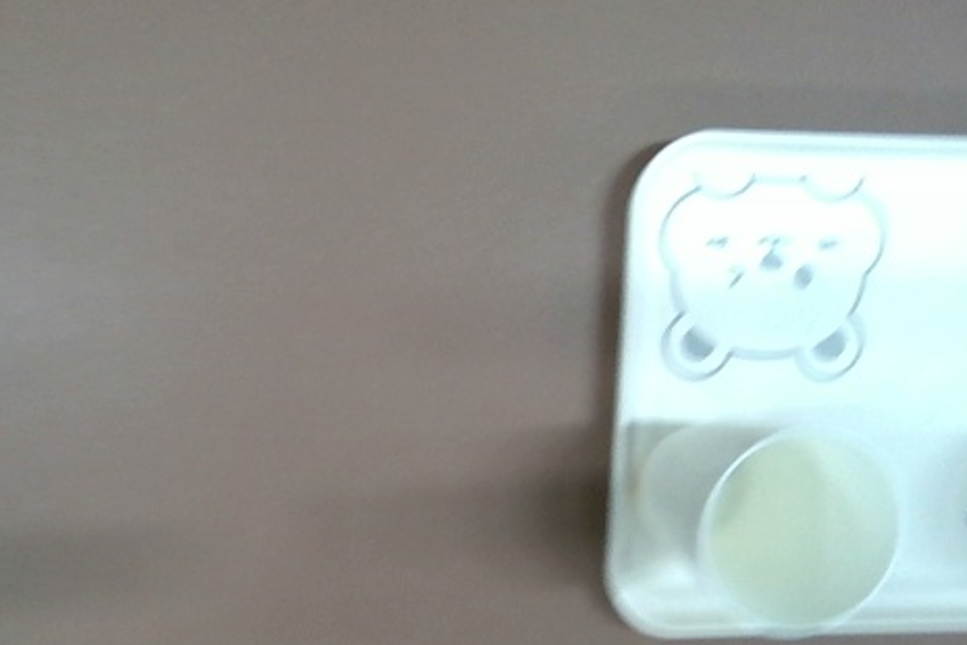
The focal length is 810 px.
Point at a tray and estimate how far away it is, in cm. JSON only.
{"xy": [828, 284], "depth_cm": 35.5}
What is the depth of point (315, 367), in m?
0.349
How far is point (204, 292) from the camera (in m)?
0.341
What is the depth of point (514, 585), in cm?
37.1
